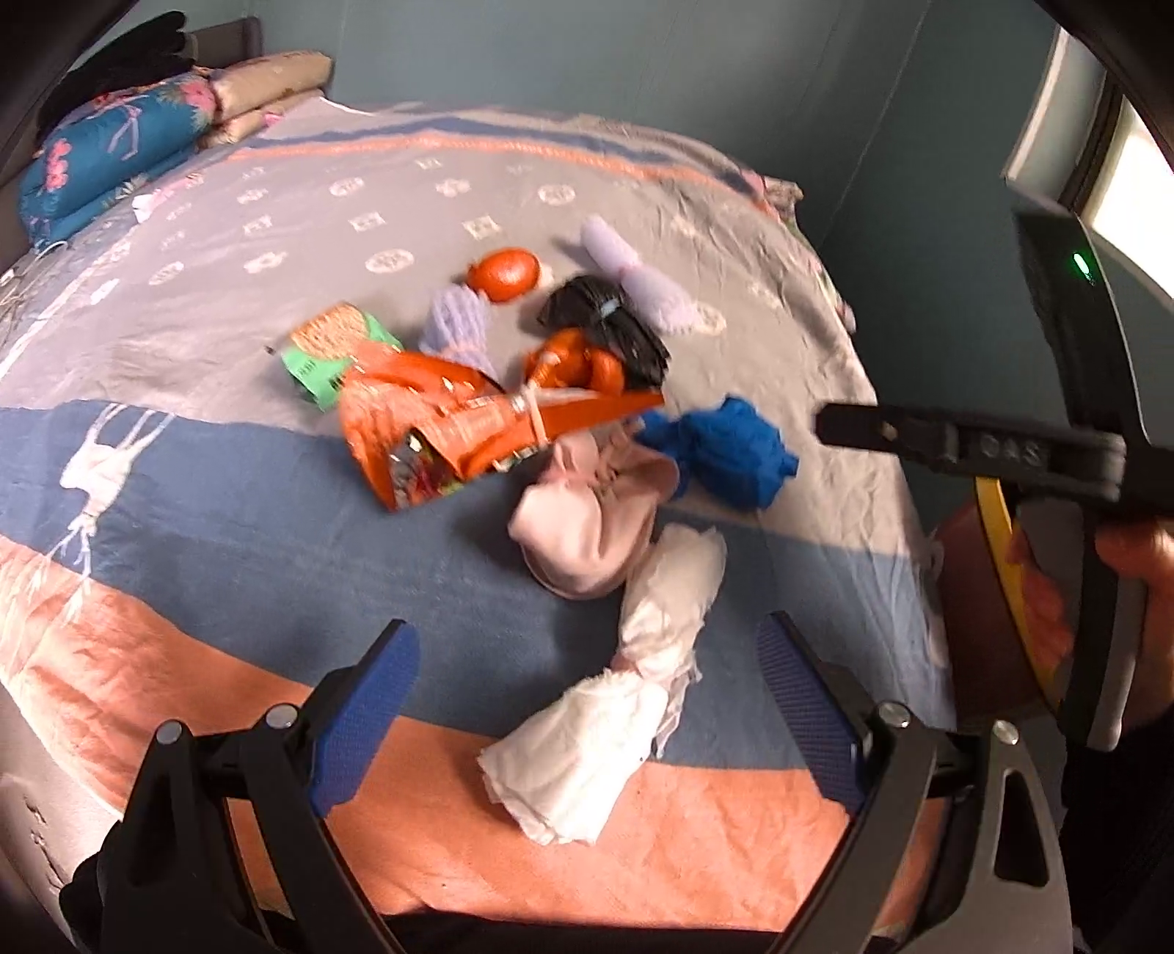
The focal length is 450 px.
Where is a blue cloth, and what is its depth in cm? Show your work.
Location: (727, 446)
Edge pixels: (689, 411), (760, 509)
Size in pixels = sqrt((760 - 689)**2 + (509 - 411)**2) = 121 px
True size ~ 6.8 cm
Depth = focal length * true size / size in pixels = 450 * 6.8 / 121 = 25.3 cm
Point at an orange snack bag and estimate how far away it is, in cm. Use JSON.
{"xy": [439, 434], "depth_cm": 16.4}
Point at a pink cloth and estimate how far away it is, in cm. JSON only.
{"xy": [588, 514], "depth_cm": 18.3}
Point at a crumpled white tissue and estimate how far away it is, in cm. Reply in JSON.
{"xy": [622, 704], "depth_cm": 14.5}
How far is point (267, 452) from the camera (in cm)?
20.8
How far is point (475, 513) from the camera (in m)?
0.214
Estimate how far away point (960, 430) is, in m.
0.101
